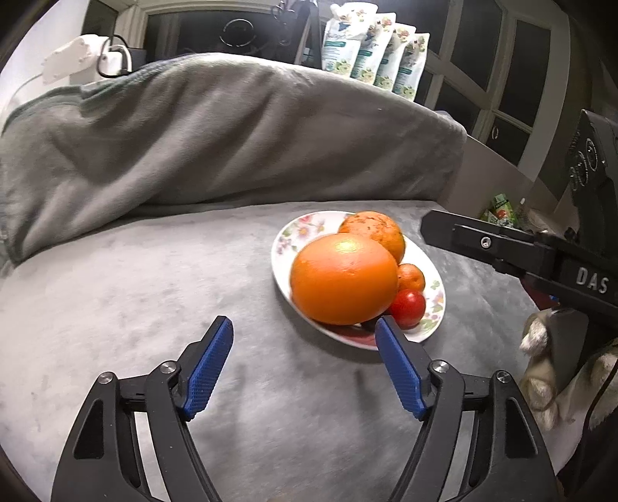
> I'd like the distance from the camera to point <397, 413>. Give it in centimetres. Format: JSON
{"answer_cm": 14.1}
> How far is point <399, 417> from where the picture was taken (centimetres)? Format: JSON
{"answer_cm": 13.8}
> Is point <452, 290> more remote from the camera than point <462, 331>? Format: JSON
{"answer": true}
